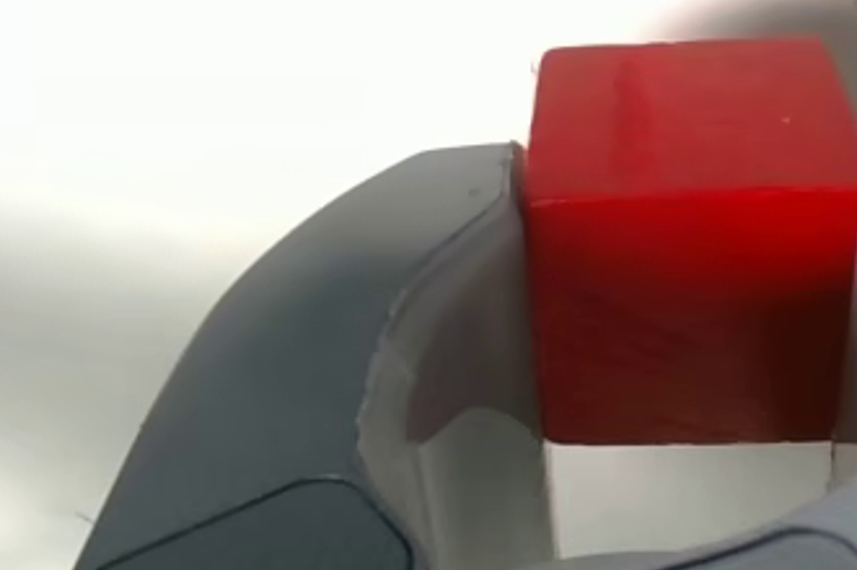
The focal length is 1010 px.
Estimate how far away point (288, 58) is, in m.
0.225
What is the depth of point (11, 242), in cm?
27.2
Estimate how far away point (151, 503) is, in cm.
7.6
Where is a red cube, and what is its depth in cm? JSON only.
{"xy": [653, 288], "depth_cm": 11.6}
